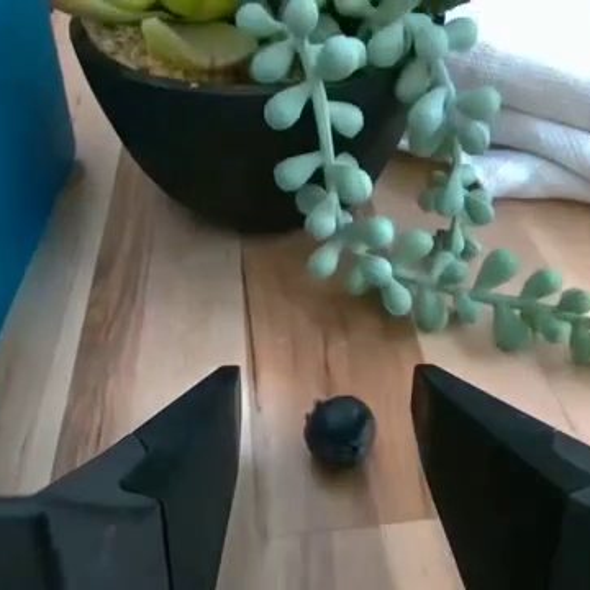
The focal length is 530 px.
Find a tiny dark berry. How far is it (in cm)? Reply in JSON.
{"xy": [338, 430], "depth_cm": 10.7}
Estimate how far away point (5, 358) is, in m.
0.138
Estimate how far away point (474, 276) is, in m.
0.145
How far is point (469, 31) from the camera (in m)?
0.120
